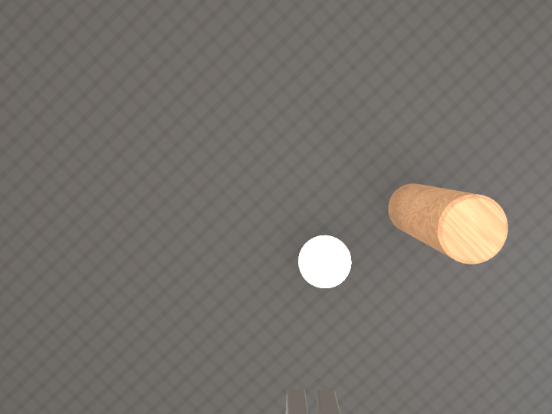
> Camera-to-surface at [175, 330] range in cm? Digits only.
28.7
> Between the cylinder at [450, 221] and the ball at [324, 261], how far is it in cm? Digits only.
7.7
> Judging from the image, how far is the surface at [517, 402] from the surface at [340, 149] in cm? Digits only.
17.9
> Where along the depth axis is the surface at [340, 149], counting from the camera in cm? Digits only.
27.8
